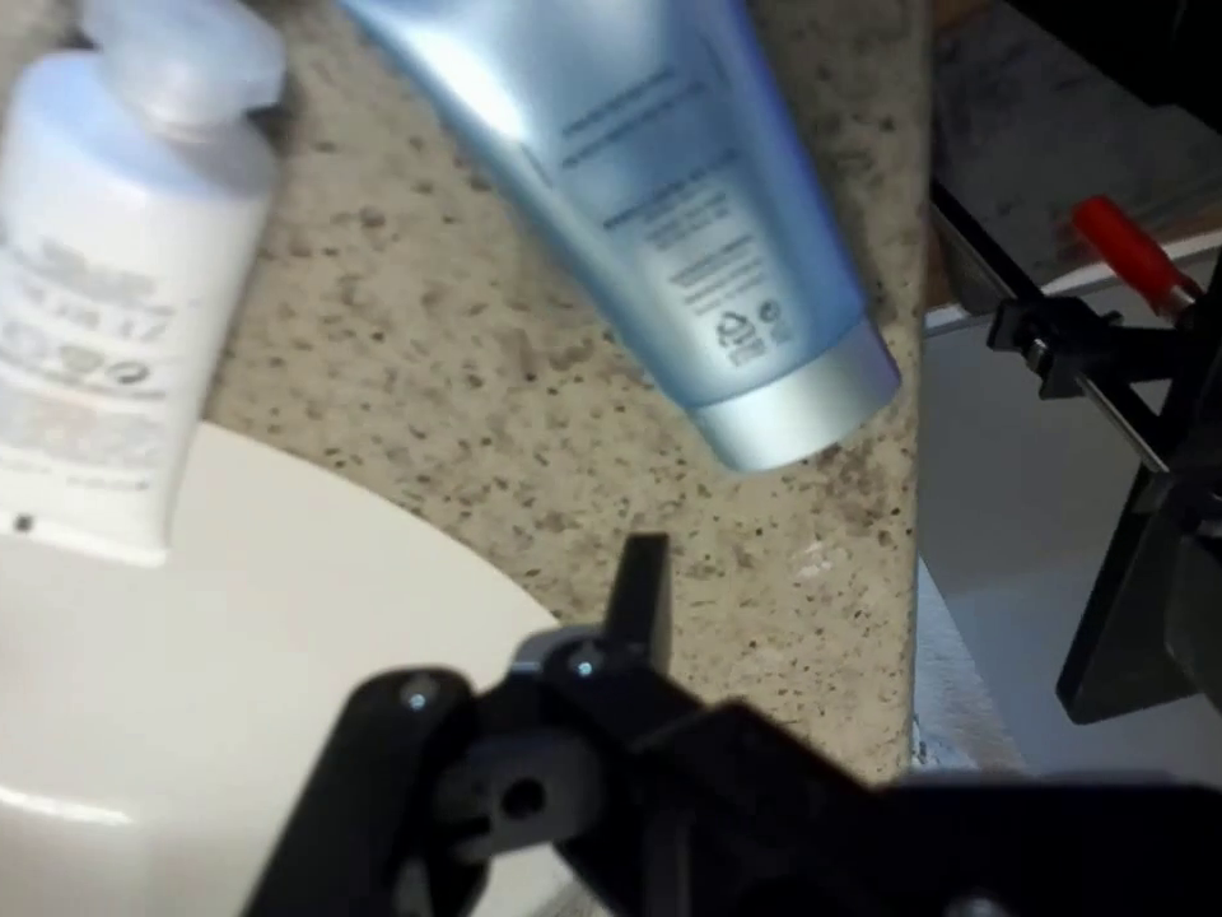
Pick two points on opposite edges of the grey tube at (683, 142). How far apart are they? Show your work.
True span: about 4.4 cm
Edges: (554, 251), (769, 72)
Span in the image = sqrt((769 - 554)^2 + (251 - 72)^2) = 280 px
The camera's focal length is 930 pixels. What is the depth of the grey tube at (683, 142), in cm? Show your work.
Depth = focal length * true span / span in the image = 930 * 4.4 / 280 = 14.6 cm
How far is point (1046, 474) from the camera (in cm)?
120.3
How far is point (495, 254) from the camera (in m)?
0.173
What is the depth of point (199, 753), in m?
0.256
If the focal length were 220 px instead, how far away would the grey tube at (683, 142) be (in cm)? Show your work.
Depth = focal length * true span / span in the image = 220 * 4.4 / 280 = 3.5 cm
